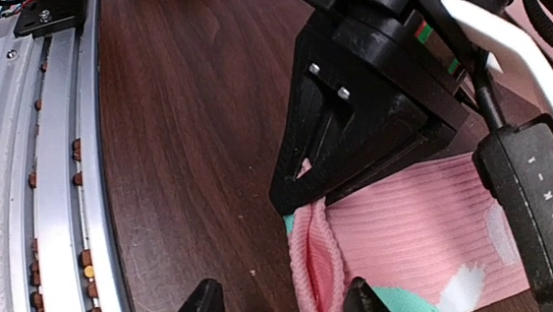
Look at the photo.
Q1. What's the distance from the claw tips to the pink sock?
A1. Approx. 91 millimetres.

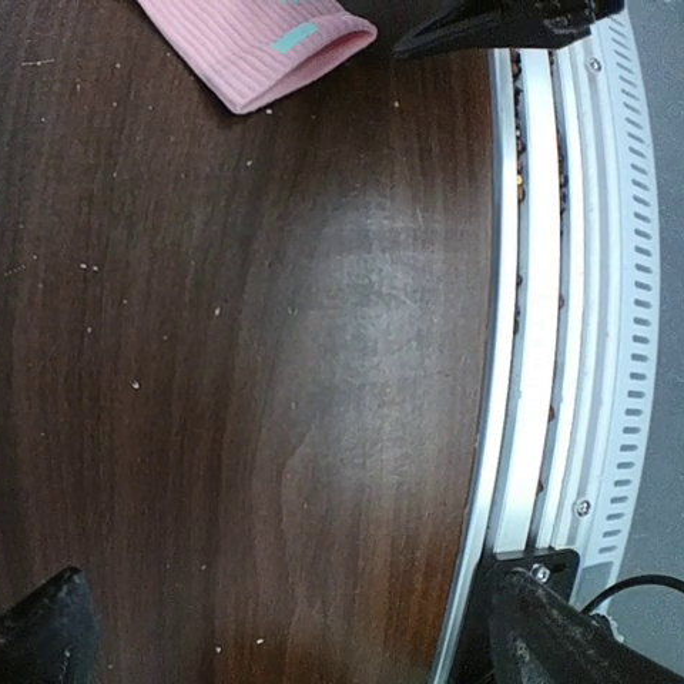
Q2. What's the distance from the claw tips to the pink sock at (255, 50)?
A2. Approx. 220 millimetres.

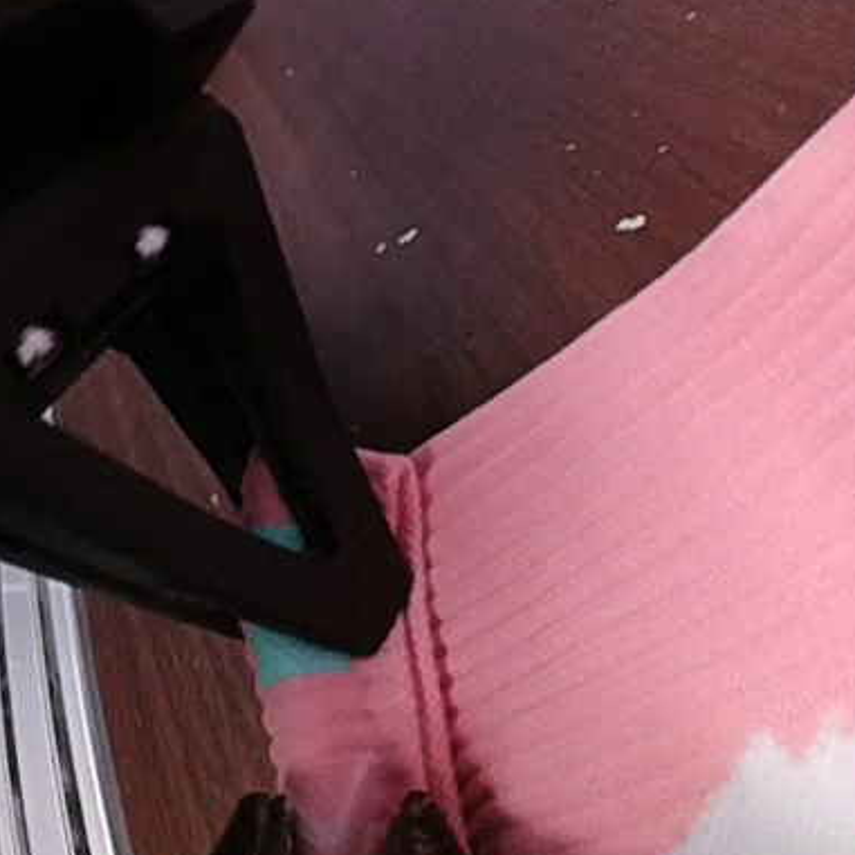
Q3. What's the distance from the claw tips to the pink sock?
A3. Approx. 52 millimetres.

